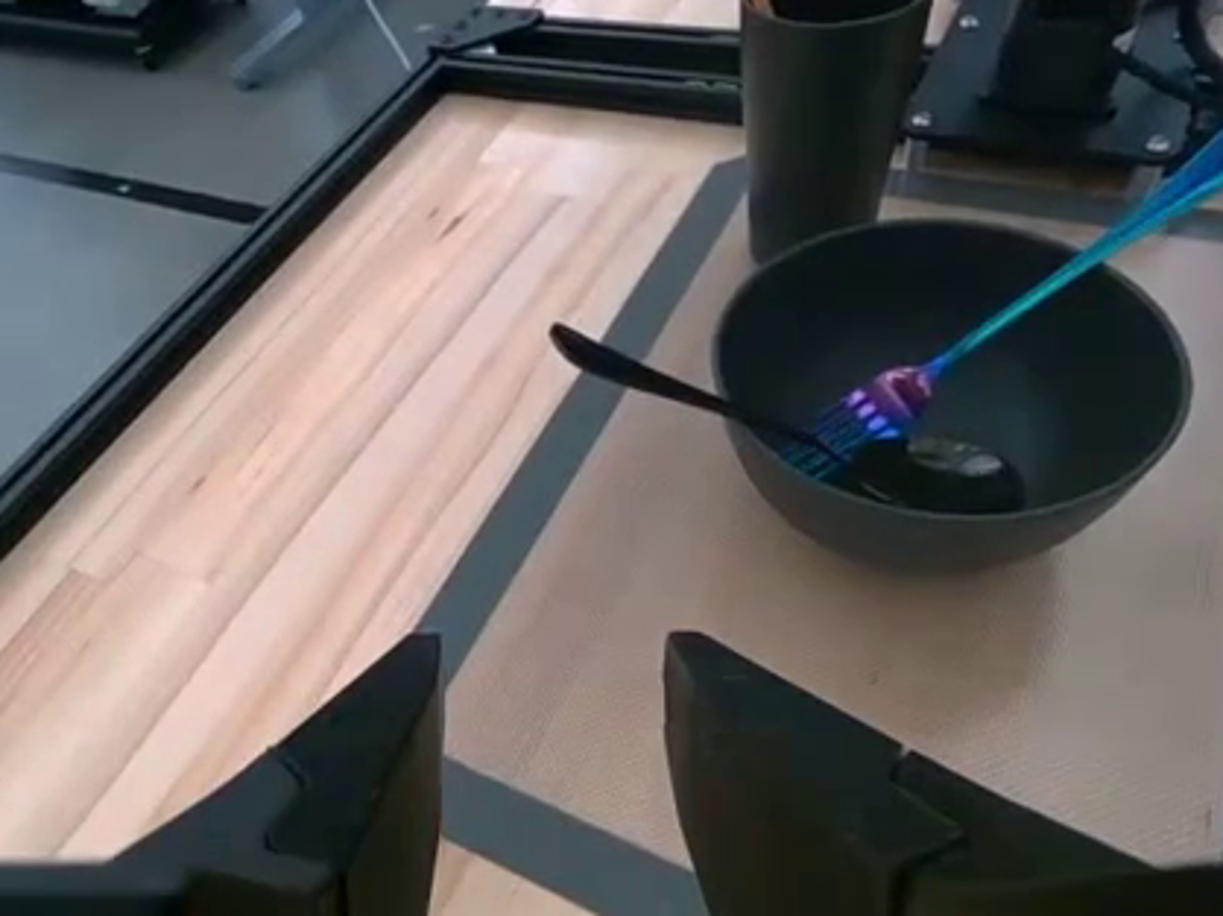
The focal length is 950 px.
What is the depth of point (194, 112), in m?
2.63
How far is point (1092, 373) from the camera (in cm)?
33.8
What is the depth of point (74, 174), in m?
2.50
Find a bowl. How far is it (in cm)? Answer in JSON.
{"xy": [1066, 396], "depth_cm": 34.8}
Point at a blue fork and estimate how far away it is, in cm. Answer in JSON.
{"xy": [879, 411], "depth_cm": 36.7}
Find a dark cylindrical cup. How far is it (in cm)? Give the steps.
Position in the image: (832, 54)
Opposite edges: (744, 121), (899, 121)
Apparent size = 899 - 744 = 155 px
Physical size: about 6.4 cm
Distance from the camera = focal length * physical size / apparent size = 950 * 6.4 / 155 = 39.2 cm
